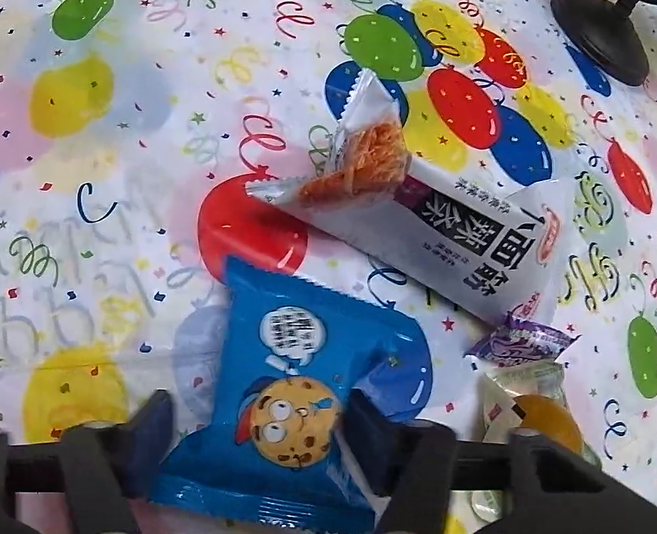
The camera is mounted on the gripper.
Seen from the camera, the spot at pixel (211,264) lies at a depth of 18 cm.
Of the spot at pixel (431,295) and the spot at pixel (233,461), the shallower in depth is the spot at pixel (233,461).
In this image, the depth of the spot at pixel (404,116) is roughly 23 cm.
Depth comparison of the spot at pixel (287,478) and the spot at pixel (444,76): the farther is the spot at pixel (444,76).
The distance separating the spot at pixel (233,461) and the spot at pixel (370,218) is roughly 9 cm.
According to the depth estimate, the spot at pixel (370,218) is 17 cm from the camera.
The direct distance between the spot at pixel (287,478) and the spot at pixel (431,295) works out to 10 cm.
